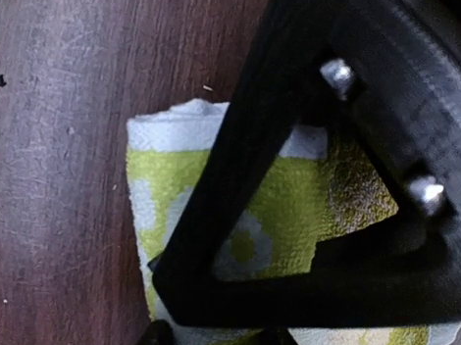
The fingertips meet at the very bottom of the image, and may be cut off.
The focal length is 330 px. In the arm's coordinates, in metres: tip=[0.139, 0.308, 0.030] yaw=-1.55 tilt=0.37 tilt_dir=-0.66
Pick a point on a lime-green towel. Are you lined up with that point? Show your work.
Lime-green towel: at (322, 191)
Going straight down, the gripper lands at: (216, 335)
Offset right in the image ≈ 0.033 m
Offset up in the image ≈ 0.043 m
Image right, in the arm's axes = (cos(yaw), sin(yaw)) = (cos(-1.55), sin(-1.55)) = (0.021, -1.000)
Image up, in the arm's axes = (-sin(yaw), cos(yaw)) = (1.000, 0.021)
Move = offset right * image right + offset up * image up = 0.033 * (0.021, -1.000) + 0.043 * (1.000, 0.021) = (0.044, -0.032) m
Target = tip + move = (0.139, 0.308) + (0.044, -0.032) = (0.183, 0.276) m
Length of the move = sqrt(0.044^2 + (-0.032)^2) = 0.054 m
Lined up (within 0.02 m)? 0.054 >= 0.02, so no
